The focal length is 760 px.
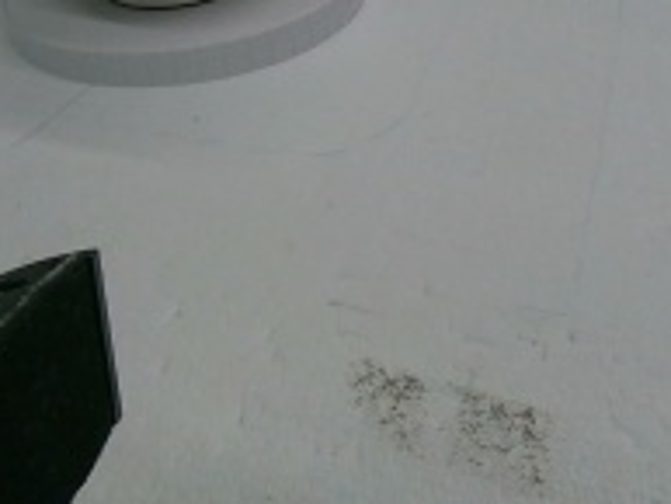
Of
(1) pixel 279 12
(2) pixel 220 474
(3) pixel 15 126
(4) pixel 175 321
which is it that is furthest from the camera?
(1) pixel 279 12

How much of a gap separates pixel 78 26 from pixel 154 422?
0.202 m

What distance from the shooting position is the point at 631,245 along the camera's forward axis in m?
0.221

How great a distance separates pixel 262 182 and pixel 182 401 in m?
0.090

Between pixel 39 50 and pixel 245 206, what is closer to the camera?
pixel 245 206

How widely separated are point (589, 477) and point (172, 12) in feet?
0.835

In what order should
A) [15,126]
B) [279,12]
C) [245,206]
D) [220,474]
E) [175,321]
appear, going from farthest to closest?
[279,12]
[15,126]
[245,206]
[175,321]
[220,474]

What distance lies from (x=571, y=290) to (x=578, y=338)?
0.060ft

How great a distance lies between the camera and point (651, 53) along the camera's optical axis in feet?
0.986

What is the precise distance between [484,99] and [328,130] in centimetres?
6.1

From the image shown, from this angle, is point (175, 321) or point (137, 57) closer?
point (175, 321)

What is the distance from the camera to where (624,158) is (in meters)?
0.252

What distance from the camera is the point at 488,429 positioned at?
17.9 centimetres

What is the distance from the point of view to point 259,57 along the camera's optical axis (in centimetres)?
31.0

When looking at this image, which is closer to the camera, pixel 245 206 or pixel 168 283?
pixel 168 283

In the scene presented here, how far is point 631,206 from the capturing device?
23.3 centimetres

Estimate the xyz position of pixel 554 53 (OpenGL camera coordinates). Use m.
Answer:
(0.091, 0.082, -0.306)

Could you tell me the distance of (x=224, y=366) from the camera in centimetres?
20.0

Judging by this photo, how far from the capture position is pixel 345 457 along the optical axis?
0.177m

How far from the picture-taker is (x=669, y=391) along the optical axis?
0.183 metres

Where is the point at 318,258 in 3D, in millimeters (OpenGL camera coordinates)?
(-5, -2, -228)

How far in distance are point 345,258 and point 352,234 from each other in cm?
1.1

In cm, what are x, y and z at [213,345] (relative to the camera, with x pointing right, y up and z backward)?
(-3.2, -2.5, -20.6)
